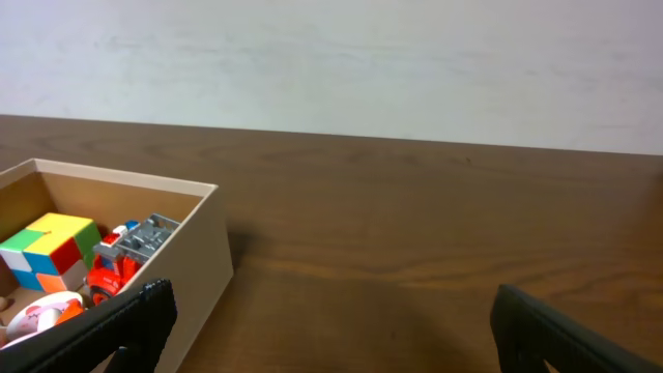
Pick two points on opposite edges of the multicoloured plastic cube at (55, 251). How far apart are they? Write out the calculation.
Actual size ≈ 7.1 cm
Opposite edges: (35, 220), (78, 286)
Apparent size = √((78 − 35)² + (286 − 220)²) = 79 px
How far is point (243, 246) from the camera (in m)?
0.359
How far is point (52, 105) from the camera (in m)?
0.647
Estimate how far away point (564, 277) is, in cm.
33.5
